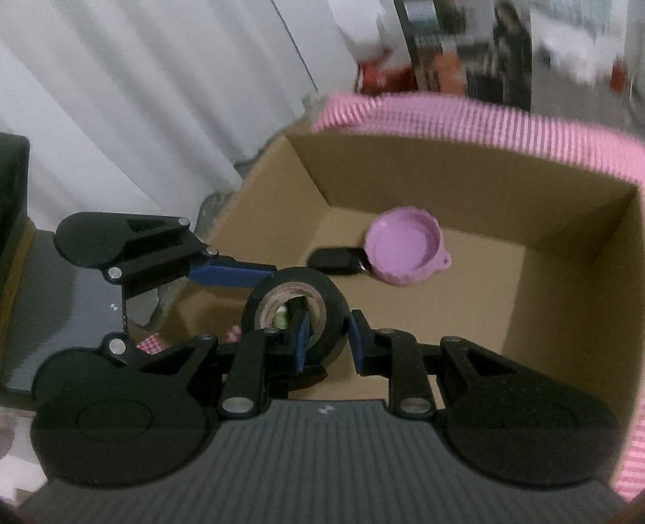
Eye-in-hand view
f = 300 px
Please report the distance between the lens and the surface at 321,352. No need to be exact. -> Roughly 13 centimetres.
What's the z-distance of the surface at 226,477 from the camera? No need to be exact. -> Looks like 4 centimetres.
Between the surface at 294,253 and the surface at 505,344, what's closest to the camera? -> The surface at 505,344 is the nearer one.
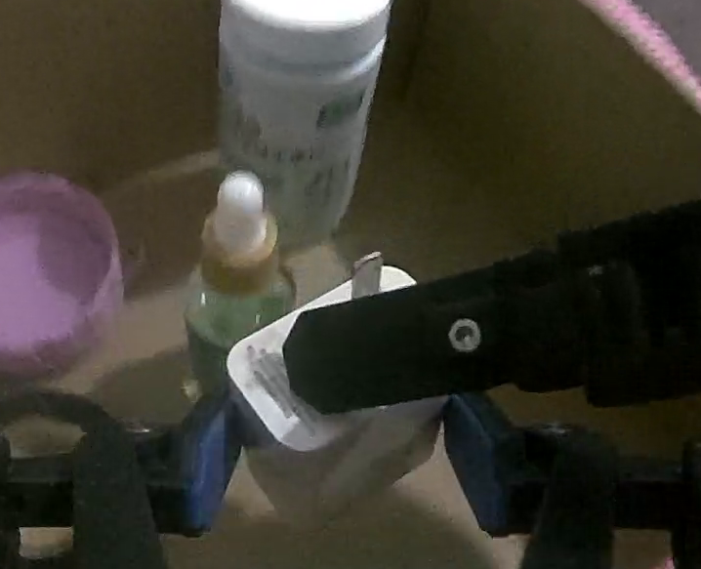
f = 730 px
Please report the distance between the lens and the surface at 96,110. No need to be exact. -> Roughly 25 centimetres.
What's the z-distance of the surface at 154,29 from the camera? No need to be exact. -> Looks like 24 centimetres.
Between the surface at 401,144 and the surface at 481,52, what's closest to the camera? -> The surface at 481,52 is the nearer one.
